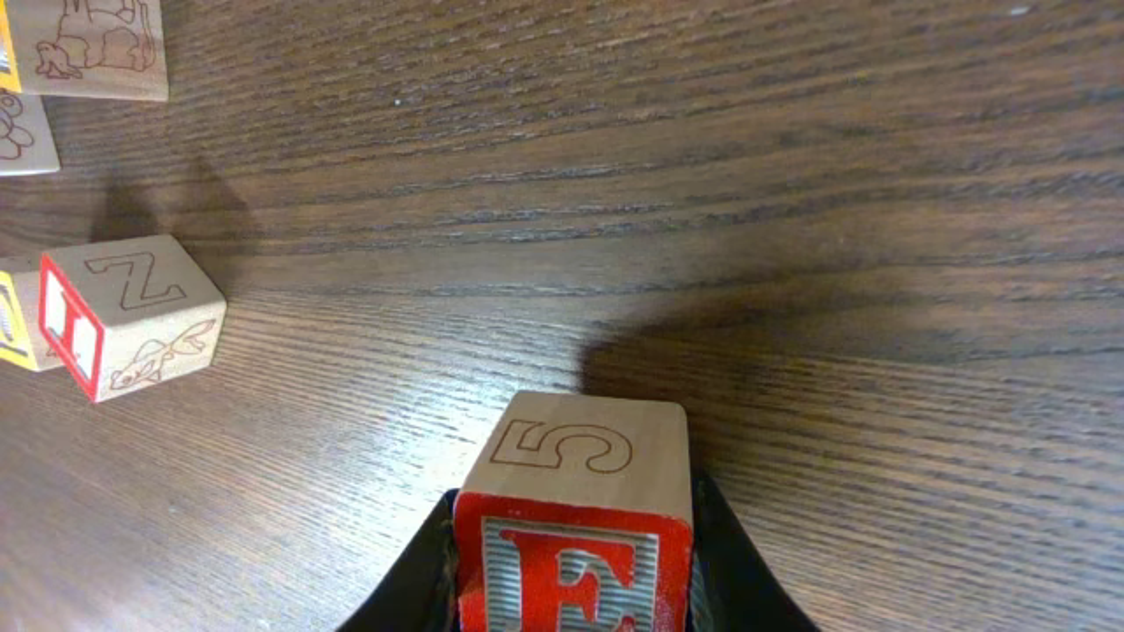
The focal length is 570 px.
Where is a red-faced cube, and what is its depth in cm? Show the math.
Position in the image: (571, 515)
Edge pixels: (455, 512), (691, 512)
Span in pixels = 691 − 455 = 236 px
Physical span ≈ 3.0 cm
Distance = focal length × physical span ÷ span in pixels = 570 × 3.0 ÷ 236 = 7.2 cm
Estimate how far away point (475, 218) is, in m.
0.109
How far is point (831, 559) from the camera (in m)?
0.090
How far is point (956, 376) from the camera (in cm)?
7.5
